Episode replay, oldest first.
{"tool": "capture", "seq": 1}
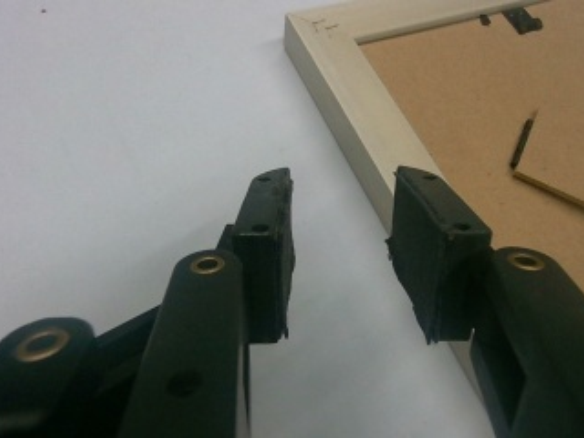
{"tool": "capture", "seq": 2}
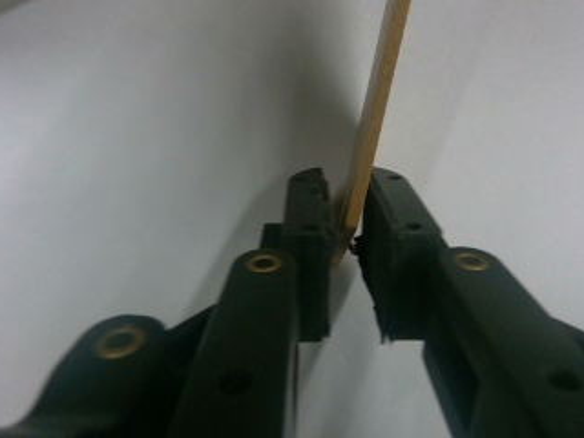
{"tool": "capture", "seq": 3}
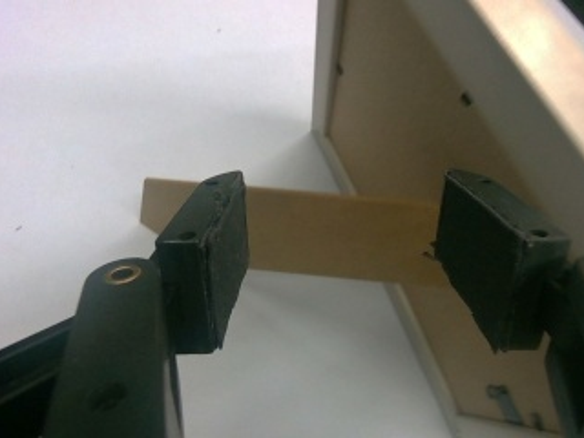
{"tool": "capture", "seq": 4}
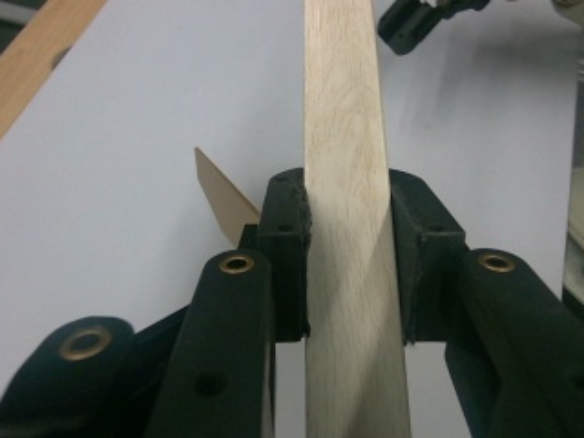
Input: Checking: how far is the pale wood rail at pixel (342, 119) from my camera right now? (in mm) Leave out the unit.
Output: 110
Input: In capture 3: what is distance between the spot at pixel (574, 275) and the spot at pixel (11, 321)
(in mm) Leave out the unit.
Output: 240
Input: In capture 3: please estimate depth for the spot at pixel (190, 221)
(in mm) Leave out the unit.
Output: 84
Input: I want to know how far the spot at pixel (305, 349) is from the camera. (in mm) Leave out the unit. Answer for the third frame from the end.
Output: 107
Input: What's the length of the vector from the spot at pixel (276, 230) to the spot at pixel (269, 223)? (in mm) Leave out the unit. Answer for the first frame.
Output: 3
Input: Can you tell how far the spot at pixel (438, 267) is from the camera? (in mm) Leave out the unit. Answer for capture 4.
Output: 81
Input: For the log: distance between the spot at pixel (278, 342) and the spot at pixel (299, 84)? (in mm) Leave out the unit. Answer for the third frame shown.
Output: 219
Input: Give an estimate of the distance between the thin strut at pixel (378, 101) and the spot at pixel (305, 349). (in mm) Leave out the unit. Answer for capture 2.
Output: 67
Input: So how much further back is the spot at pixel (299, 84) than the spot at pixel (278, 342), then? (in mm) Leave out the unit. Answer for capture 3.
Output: 108
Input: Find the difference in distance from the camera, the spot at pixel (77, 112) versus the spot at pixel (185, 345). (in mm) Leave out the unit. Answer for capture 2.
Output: 54
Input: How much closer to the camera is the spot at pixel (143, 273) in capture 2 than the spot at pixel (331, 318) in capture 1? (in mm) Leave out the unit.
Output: 28
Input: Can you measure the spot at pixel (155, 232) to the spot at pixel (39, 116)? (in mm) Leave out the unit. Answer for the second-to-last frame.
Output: 111
